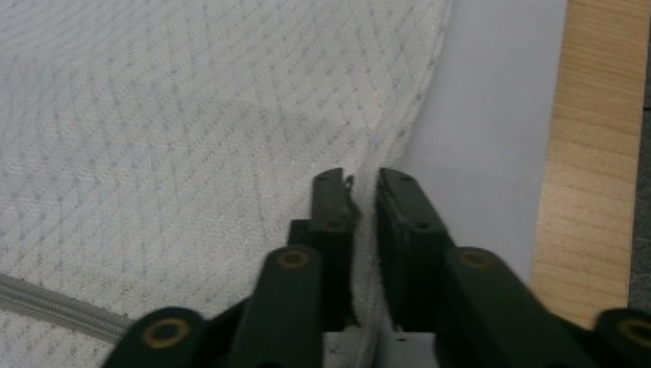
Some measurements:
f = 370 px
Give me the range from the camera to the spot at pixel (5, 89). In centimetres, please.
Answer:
14.5 centimetres.
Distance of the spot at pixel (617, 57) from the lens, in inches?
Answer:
5.6 inches.
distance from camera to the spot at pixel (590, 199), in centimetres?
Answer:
13.2 centimetres.
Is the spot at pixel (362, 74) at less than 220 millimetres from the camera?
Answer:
Yes.
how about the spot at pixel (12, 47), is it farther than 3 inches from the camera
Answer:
Yes.
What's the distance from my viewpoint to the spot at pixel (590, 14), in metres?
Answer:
0.146 metres.
